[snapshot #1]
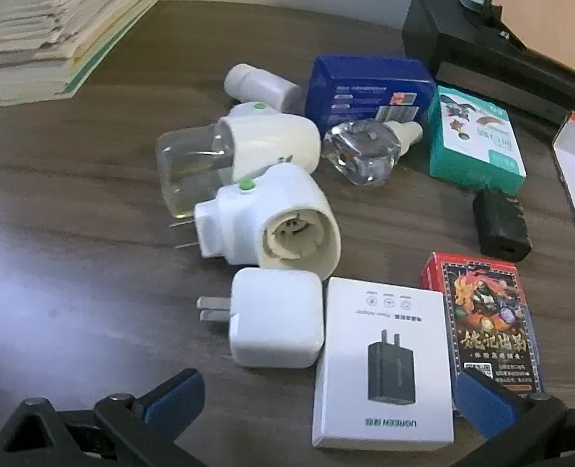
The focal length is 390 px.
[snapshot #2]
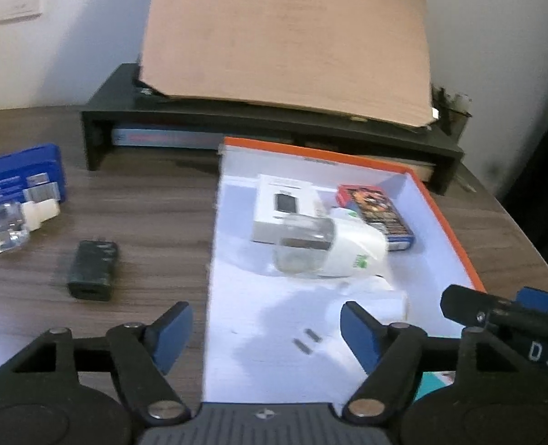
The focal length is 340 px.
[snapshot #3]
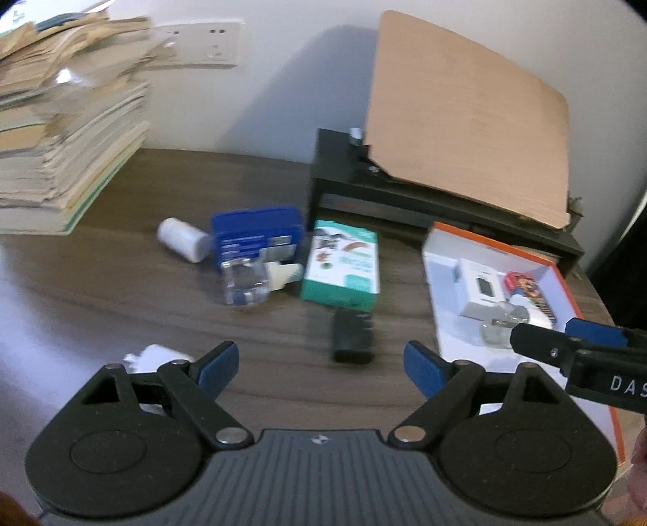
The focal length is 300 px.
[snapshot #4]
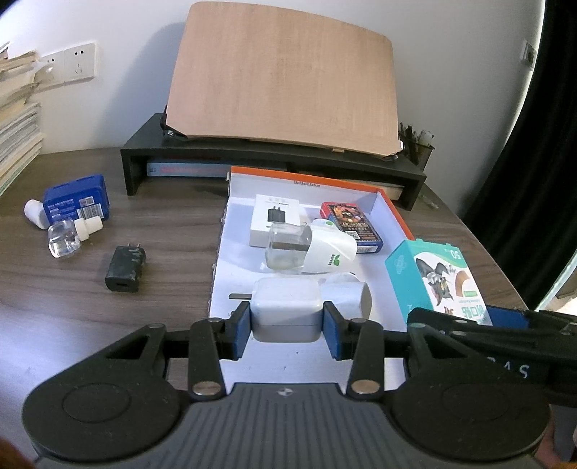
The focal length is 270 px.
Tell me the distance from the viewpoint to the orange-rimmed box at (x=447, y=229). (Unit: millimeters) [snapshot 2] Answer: 313 millimetres
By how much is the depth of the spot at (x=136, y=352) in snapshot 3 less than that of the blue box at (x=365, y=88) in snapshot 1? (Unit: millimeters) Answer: 37 millimetres
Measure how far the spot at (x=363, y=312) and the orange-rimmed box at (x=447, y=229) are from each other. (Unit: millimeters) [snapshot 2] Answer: 235 millimetres
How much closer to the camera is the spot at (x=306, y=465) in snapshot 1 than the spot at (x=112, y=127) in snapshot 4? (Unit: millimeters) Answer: 300 millimetres
